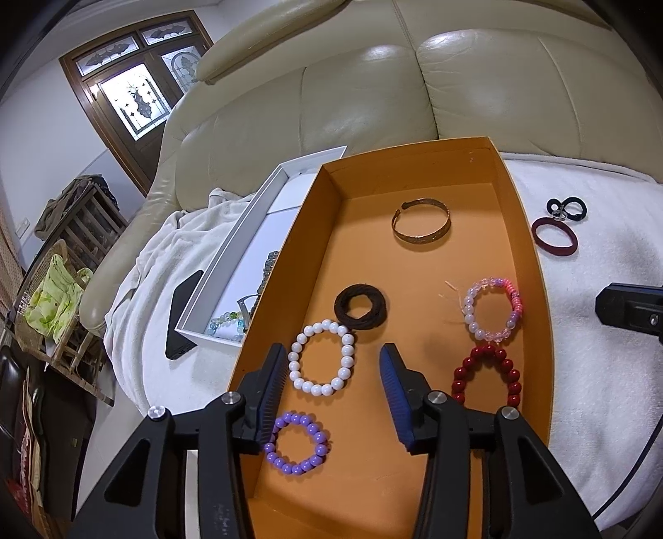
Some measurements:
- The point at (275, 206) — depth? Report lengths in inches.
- About 15.2 inches from the camera.
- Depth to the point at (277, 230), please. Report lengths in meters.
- 0.345 meters from the camera.
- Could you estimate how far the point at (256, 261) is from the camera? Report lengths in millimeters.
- 321 millimeters or so.
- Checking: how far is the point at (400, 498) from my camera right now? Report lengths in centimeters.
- It's about 11.9 centimeters away.
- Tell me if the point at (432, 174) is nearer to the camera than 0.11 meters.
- No
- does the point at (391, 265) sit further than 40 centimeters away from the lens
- No
